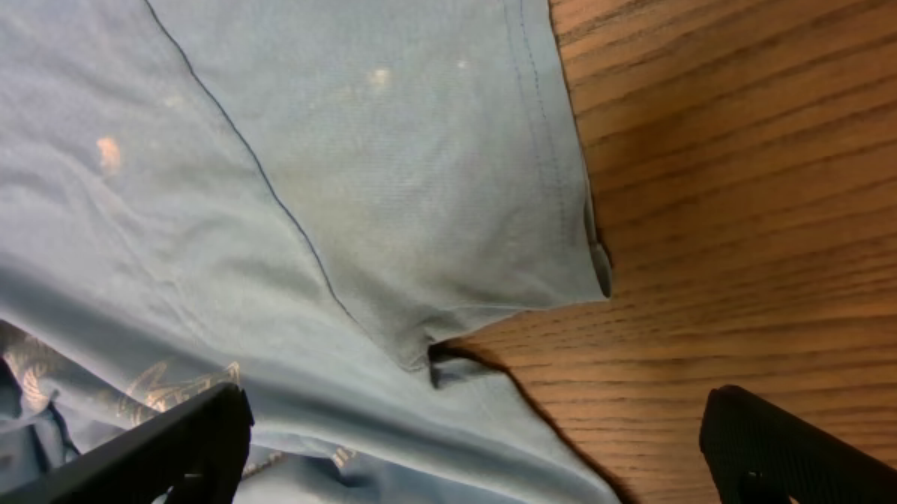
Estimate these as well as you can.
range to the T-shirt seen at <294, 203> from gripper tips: 0.14 metres
